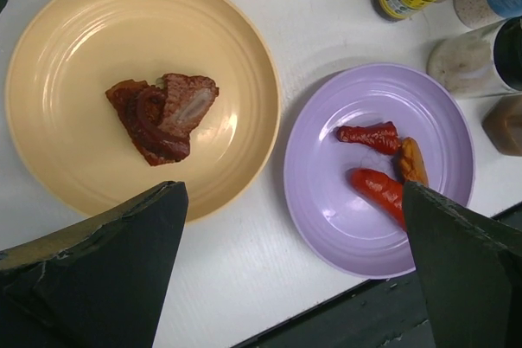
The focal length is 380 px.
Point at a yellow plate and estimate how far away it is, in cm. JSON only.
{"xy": [139, 25], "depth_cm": 30.1}
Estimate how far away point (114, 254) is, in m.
0.092
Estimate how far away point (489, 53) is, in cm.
30.9
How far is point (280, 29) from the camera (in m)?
0.343
